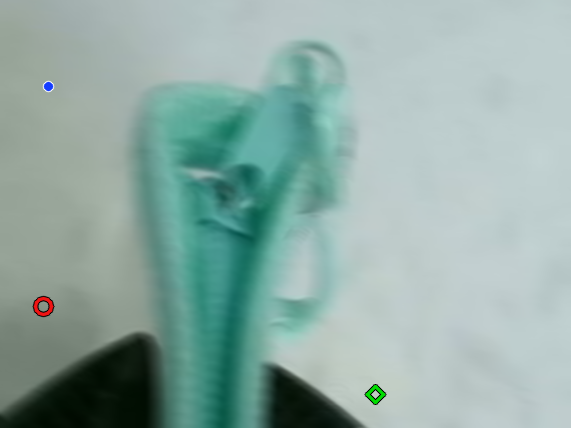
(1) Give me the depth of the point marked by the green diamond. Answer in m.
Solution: 0.310 meters, roughly.
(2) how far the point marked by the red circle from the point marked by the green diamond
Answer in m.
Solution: I'd say 0.131 meters.
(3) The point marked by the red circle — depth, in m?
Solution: I'd say 0.312 meters.
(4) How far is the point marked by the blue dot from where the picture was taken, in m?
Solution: 0.331 meters or so.
